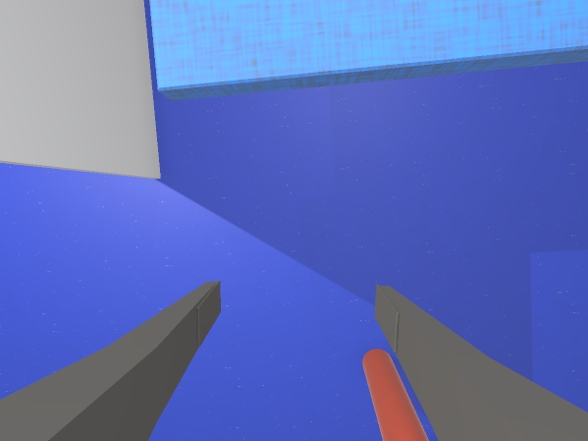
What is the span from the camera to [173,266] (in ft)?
3.15

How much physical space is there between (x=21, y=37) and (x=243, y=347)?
892 millimetres

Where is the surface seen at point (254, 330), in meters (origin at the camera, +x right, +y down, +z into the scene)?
(-0.123, 0.345, 0.956)

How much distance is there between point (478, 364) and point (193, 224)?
0.94 meters

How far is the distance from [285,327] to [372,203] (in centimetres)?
46.5

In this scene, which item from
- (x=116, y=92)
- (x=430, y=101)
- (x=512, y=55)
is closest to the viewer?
(x=512, y=55)

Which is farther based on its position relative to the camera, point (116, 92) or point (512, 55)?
point (116, 92)

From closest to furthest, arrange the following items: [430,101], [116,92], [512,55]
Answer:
[512,55] < [116,92] < [430,101]

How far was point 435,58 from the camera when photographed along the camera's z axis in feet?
0.77

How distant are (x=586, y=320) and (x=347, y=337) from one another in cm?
68.6

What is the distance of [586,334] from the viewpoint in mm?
881

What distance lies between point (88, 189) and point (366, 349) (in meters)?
1.00

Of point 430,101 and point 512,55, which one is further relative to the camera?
point 430,101

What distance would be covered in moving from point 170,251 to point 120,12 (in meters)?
0.67

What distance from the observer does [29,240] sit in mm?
989

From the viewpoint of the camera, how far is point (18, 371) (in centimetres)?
103.0

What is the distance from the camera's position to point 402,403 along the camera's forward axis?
2.262ft

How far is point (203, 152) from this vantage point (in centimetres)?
92.3

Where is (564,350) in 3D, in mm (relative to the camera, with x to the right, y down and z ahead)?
(792, 379, 889)

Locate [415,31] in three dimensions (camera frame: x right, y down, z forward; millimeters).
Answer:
(94, -146, 233)

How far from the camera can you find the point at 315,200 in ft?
2.98

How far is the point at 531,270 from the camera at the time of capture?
0.88 m

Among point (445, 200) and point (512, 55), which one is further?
point (445, 200)
